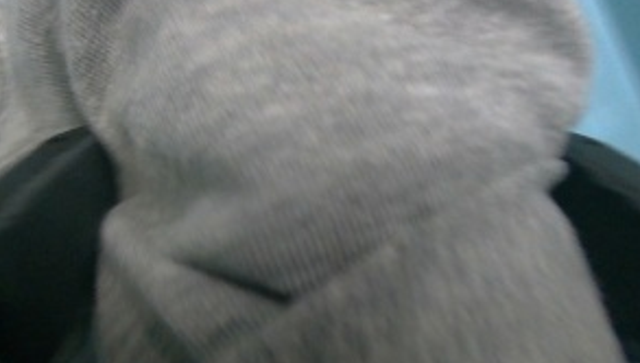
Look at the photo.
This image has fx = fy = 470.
Report the depth value at pixel (x=525, y=29). In cm, please.
8.7 centimeters
How far from the camera would you say pixel (x=250, y=246) is (cm)?
6.9 centimeters
which one closer to camera, pixel (x=584, y=125) or pixel (x=368, y=184)?
pixel (x=368, y=184)
depth from camera for pixel (x=339, y=136)
In cm, please.
7.3 centimeters
In this image, is pixel (x=9, y=248) over 4.4 centimeters away from the camera? Answer yes or no.
yes
Give me the depth of pixel (x=350, y=211). In cm, please.
7.0 centimeters
What's the straight distance from pixel (x=339, y=136) over to pixel (x=9, y=248) (cm)?
5.1 centimeters
